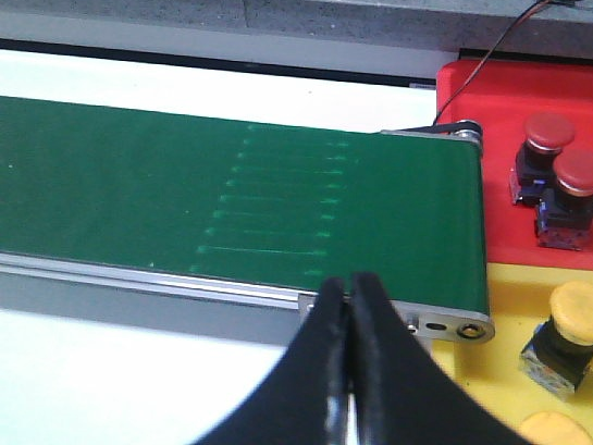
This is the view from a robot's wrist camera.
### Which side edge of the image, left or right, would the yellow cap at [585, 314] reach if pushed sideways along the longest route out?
left

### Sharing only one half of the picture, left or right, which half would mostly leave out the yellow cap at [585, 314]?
left

